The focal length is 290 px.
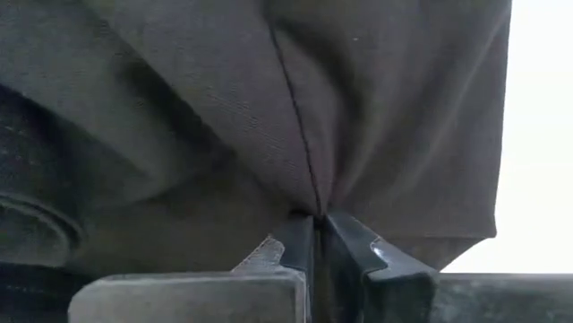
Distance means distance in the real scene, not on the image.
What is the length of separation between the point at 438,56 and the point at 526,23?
4.7 centimetres

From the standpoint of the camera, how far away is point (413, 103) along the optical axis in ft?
0.41

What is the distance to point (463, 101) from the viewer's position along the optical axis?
0.424ft

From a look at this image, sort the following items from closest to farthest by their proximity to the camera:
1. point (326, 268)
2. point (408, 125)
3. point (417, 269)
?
point (417, 269) → point (326, 268) → point (408, 125)

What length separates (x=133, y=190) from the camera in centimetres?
12.0

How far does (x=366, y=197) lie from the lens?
13.3 cm

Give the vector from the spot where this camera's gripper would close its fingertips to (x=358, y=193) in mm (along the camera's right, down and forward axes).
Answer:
(21, -6, 22)

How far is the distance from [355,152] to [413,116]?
0.03 metres

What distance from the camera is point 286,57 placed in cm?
10.3

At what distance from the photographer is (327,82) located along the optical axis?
0.11 m

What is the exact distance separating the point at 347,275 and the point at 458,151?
4.04 inches

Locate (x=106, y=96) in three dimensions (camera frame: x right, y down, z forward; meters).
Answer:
(-0.065, -0.024, 0.103)

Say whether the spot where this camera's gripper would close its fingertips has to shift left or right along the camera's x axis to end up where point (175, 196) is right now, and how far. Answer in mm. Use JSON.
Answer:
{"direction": "left", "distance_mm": 60}

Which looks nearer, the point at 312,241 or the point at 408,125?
the point at 312,241

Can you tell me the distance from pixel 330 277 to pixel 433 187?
0.09 m

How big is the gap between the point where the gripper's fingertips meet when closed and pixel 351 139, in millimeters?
35

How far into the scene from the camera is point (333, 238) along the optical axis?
0.260 ft

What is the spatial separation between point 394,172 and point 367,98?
0.04 metres

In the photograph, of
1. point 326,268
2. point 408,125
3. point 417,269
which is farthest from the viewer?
point 408,125

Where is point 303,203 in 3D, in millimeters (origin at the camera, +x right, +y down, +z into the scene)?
(5, 13, 100)

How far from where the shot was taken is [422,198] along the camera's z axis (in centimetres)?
14.3

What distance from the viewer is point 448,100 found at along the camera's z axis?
125mm

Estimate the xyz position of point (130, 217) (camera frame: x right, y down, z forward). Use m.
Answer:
(-0.071, 0.024, 0.128)

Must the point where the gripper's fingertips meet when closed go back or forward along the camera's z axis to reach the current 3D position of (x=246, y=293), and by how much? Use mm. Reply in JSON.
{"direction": "back", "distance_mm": 74}

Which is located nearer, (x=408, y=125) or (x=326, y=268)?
(x=326, y=268)

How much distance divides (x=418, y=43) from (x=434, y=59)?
11mm

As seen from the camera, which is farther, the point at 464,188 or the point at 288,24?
the point at 464,188
